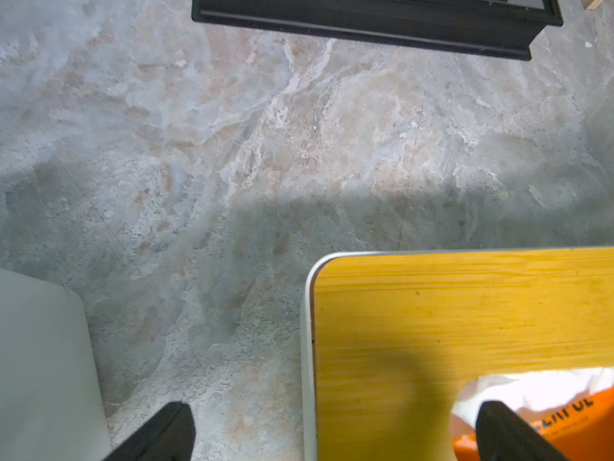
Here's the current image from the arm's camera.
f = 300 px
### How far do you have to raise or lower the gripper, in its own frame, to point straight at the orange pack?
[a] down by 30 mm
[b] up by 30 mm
a

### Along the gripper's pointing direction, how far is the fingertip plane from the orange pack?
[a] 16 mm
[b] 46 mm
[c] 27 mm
a

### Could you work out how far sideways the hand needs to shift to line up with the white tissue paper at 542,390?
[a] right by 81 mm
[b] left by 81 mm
a

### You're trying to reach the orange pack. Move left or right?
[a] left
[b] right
b

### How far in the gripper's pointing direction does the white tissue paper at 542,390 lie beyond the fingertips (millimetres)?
19 mm

